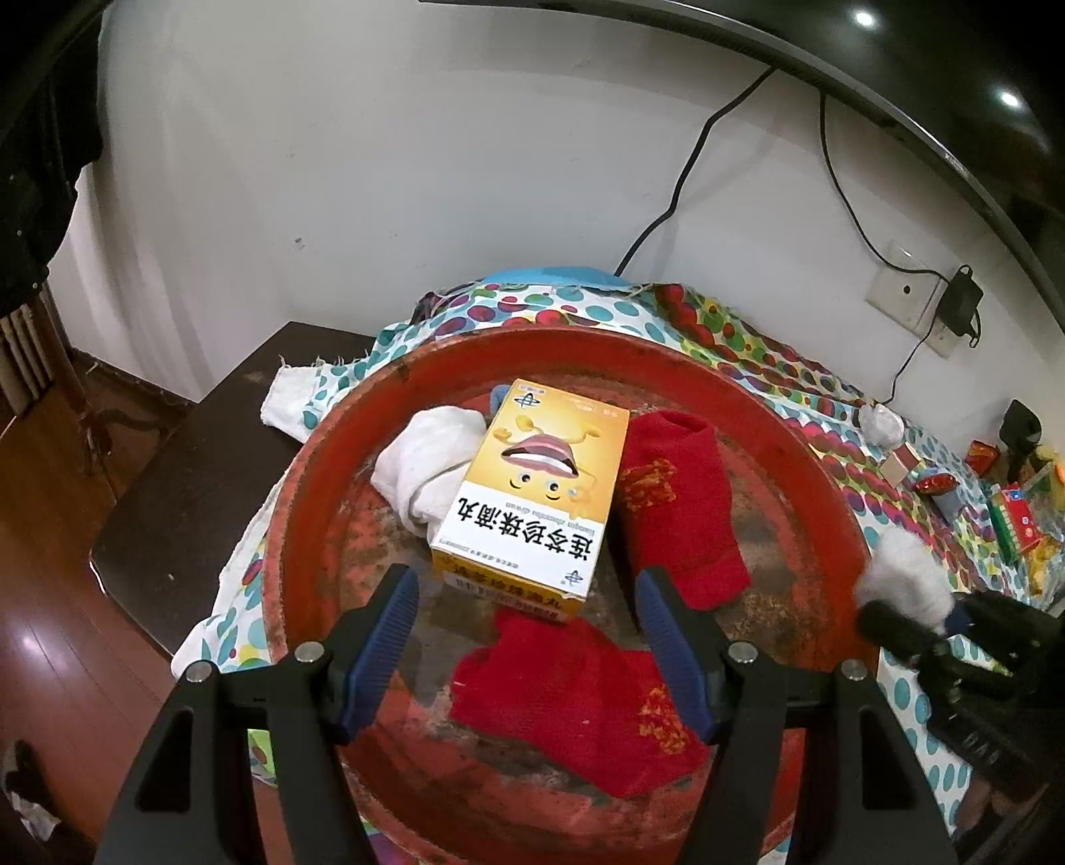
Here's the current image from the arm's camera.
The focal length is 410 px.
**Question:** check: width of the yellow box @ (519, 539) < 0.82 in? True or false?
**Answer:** False.

